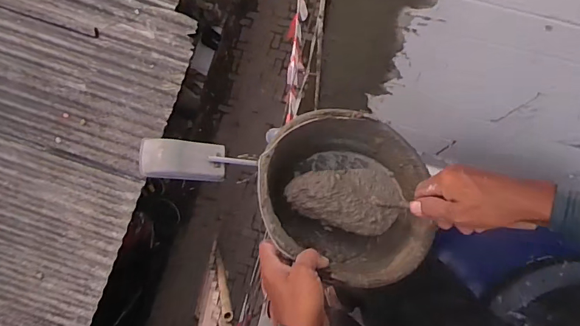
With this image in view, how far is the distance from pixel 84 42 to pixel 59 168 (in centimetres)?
74.7

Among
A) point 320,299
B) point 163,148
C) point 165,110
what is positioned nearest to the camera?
point 320,299

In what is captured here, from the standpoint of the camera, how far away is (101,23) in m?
2.404

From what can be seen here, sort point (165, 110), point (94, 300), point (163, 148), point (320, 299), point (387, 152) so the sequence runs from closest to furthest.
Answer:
point (320, 299), point (387, 152), point (163, 148), point (94, 300), point (165, 110)

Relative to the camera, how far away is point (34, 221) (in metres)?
2.221

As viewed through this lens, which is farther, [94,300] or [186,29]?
[186,29]

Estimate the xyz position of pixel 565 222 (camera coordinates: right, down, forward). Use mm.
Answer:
(273, 59, 409)

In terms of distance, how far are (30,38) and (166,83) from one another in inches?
34.96

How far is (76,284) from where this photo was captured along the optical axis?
2.147 metres

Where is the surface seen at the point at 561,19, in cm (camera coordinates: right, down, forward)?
(34.7, -18.3, 52.8)

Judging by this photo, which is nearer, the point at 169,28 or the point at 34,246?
the point at 34,246

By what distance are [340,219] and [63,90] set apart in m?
2.328

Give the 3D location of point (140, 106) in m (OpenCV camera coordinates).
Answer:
(-0.854, -0.325, 2.360)

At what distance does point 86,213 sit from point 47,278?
0.373 meters

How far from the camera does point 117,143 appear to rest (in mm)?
2267

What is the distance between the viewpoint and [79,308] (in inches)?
83.55

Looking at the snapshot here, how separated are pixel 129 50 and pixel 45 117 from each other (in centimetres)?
59.3

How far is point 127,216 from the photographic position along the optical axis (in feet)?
7.341

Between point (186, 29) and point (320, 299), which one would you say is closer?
point (320, 299)

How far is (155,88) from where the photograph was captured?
7.777ft

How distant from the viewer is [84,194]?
225.2 cm

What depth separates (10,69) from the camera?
2381 millimetres

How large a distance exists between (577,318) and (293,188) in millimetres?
531
